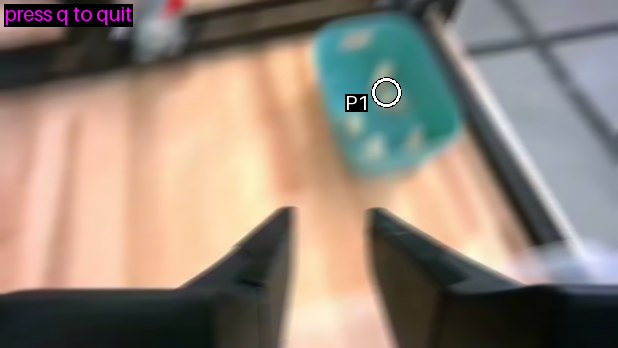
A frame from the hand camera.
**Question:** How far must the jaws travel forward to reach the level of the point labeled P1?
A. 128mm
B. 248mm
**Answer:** B

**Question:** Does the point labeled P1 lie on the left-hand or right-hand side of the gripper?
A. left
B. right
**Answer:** B

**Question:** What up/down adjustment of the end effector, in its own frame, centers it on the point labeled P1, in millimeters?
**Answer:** 18mm up

